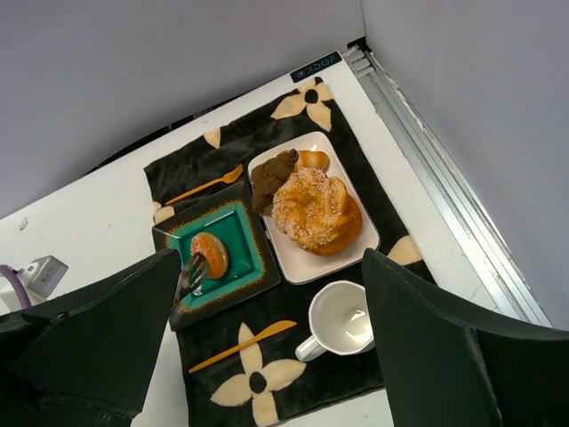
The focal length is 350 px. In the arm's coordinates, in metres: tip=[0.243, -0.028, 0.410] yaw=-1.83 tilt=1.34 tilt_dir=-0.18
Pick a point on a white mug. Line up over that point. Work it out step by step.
White mug: pixel (339, 315)
Spot straight below the gripper: (362, 338)
Gap right in the picture: about -0.026 m
Gap up in the picture: about 0.027 m
Picture right, in the arm's axes = (cos(yaw), sin(yaw)) = (cos(-1.83), sin(-1.83)) = (-0.256, -0.967)
Picture up, in the arm's axes = (-sin(yaw), cos(yaw)) = (0.967, -0.256)
Move = gap right * picture right + gap up * picture up = -0.026 * (-0.256, -0.967) + 0.027 * (0.967, -0.256) = (0.033, 0.018) m
Goal = tip + move = (0.243, -0.028) + (0.033, 0.018) = (0.276, -0.010) m
Length of the move = sqrt(0.033^2 + 0.018^2) = 0.038 m
Lined up already (within 0.02 m)? 0.038 >= 0.02, so no
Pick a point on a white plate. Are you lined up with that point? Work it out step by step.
White plate: pixel (300, 266)
Spot straight below the gripper: (362, 338)
Gap right in the picture: about -0.091 m
Gap up in the picture: about 0.113 m
Picture right, in the arm's axes = (cos(yaw), sin(yaw)) = (cos(-1.83), sin(-1.83)) = (-0.256, -0.967)
Picture up, in the arm's axes = (-sin(yaw), cos(yaw)) = (0.967, -0.256)
Move = gap right * picture right + gap up * picture up = -0.091 * (-0.256, -0.967) + 0.113 * (0.967, -0.256) = (0.133, 0.059) m
Goal = tip + move = (0.243, -0.028) + (0.133, 0.059) = (0.376, 0.031) m
Length of the move = sqrt(0.133^2 + 0.059^2) = 0.145 m
Lined up (within 0.02 m)? 0.145 >= 0.02, so no
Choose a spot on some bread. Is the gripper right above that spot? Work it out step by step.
Bread: pixel (206, 244)
Spot straight below the gripper: (362, 338)
Gap right in the picture: about -0.243 m
Gap up in the picture: about 0.156 m
Picture right, in the arm's axes = (cos(yaw), sin(yaw)) = (cos(-1.83), sin(-1.83)) = (-0.256, -0.967)
Picture up, in the arm's axes = (-sin(yaw), cos(yaw)) = (0.967, -0.256)
Move = gap right * picture right + gap up * picture up = -0.243 * (-0.256, -0.967) + 0.156 * (0.967, -0.256) = (0.213, 0.195) m
Goal = tip + move = (0.243, -0.028) + (0.213, 0.195) = (0.456, 0.167) m
Length of the move = sqrt(0.213^2 + 0.195^2) = 0.289 m
Lined up (within 0.02 m)? 0.289 >= 0.02, so no
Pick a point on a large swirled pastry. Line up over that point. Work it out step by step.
Large swirled pastry: pixel (315, 211)
Spot straight below the gripper: (362, 338)
Gap right in the picture: about -0.053 m
Gap up in the picture: about 0.177 m
Picture right, in the arm's axes = (cos(yaw), sin(yaw)) = (cos(-1.83), sin(-1.83)) = (-0.256, -0.967)
Picture up, in the arm's axes = (-sin(yaw), cos(yaw)) = (0.967, -0.256)
Move = gap right * picture right + gap up * picture up = -0.053 * (-0.256, -0.967) + 0.177 * (0.967, -0.256) = (0.185, 0.006) m
Goal = tip + move = (0.243, -0.028) + (0.185, 0.006) = (0.428, -0.022) m
Length of the move = sqrt(0.185^2 + 0.006^2) = 0.185 m
Lined up already (within 0.02 m)? 0.185 >= 0.02, so no
